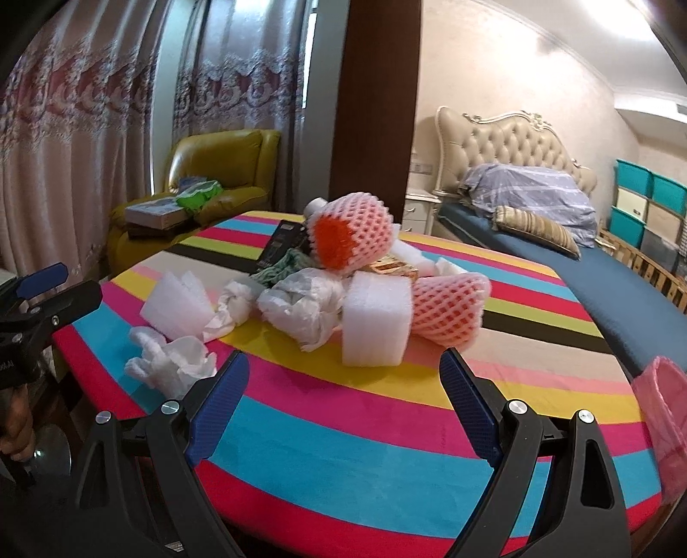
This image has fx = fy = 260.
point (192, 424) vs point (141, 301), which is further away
Point (141, 301) sits farther back.
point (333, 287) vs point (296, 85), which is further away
Point (296, 85) sits farther back.
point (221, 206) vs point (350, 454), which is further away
Point (221, 206) sits farther back.
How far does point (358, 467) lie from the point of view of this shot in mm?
I'd estimate 143 mm.
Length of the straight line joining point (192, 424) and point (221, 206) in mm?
It's about 1205 mm.
